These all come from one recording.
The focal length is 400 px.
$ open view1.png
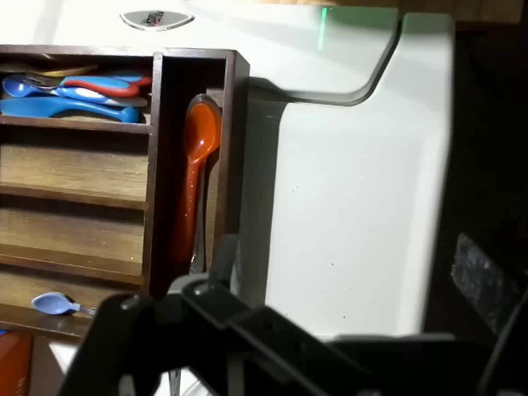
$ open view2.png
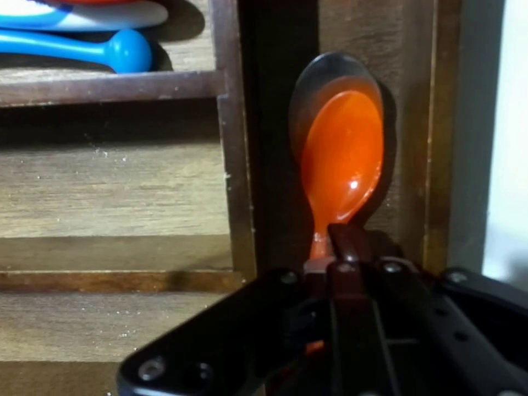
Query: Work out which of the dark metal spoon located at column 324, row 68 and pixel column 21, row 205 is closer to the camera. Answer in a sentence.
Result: I'd say the dark metal spoon located at column 324, row 68.
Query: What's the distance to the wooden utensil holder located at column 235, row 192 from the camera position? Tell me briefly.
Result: Close to 143mm.
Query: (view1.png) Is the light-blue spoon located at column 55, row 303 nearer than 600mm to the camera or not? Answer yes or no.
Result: yes
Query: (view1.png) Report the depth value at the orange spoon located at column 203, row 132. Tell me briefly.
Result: Estimated at 396mm.
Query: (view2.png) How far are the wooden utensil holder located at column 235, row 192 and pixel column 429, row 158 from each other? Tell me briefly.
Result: Roughly 67mm.
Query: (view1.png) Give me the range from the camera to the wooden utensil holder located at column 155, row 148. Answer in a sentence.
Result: The wooden utensil holder located at column 155, row 148 sits about 376mm away.
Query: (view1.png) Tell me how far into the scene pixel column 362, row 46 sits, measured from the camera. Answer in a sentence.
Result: The camera is 381mm from pixel column 362, row 46.
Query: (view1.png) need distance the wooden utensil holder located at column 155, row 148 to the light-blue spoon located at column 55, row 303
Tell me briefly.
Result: Roughly 217mm in a straight line.
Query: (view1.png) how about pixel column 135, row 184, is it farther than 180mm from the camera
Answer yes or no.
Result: yes
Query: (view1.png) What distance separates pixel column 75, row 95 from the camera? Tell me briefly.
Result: Somewhere near 423mm.
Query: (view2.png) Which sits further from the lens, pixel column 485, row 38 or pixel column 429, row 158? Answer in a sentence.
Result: The farther one is pixel column 485, row 38.
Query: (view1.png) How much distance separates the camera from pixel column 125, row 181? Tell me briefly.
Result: Close to 432mm.
